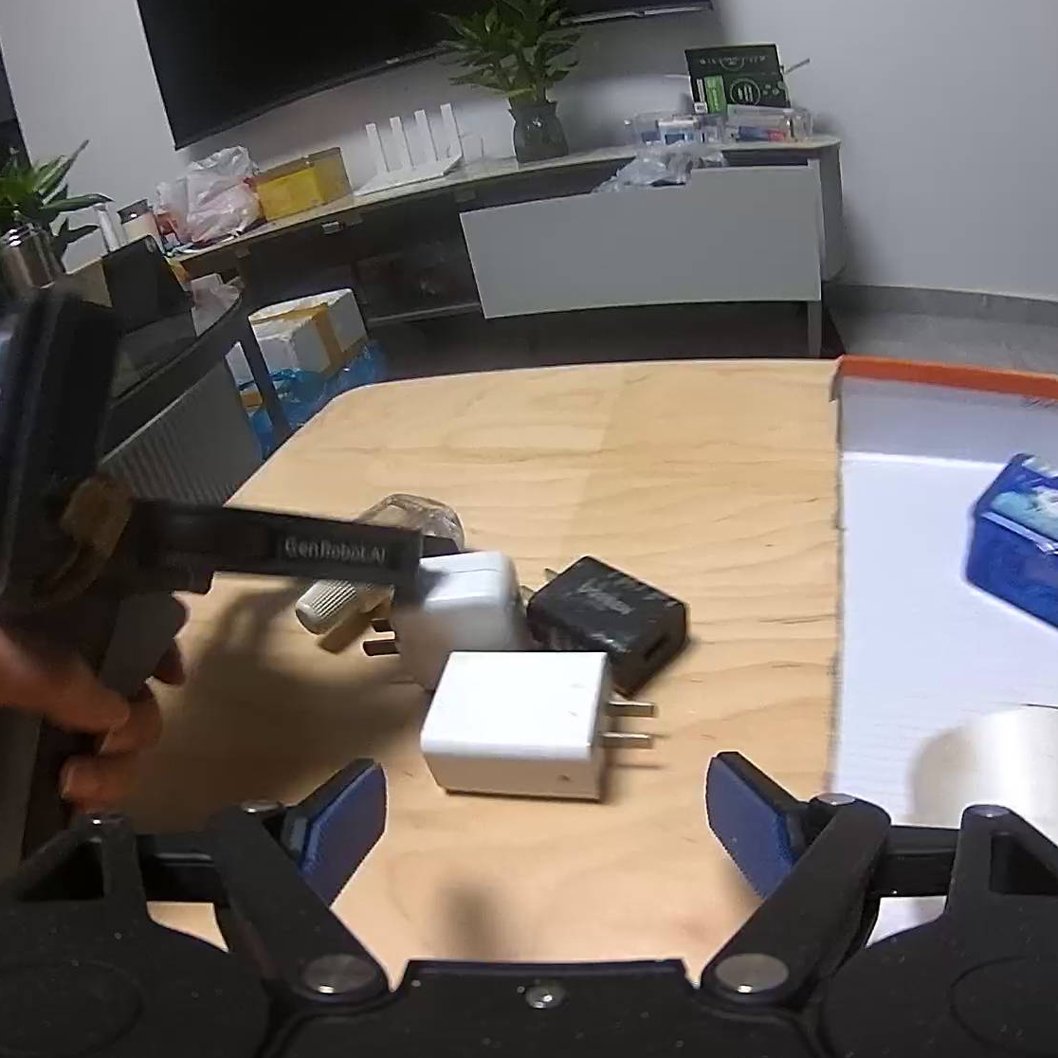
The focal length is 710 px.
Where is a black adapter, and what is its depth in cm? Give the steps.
Location: (605, 618)
Edge pixels: (542, 584), (673, 661)
Apparent size = sqrt((673 - 542)^2 + (661 - 584)^2) = 152 px
True size ≈ 5.0 cm
Distance = focal length * true size / apparent size = 710 * 5.0 / 152 = 23.4 cm
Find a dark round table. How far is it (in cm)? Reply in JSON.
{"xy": [181, 381], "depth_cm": 51.0}
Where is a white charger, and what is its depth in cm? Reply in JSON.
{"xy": [470, 613], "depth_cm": 21.5}
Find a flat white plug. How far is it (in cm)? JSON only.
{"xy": [519, 737], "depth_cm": 18.6}
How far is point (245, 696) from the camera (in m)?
0.258
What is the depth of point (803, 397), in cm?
35.0
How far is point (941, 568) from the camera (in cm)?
23.5
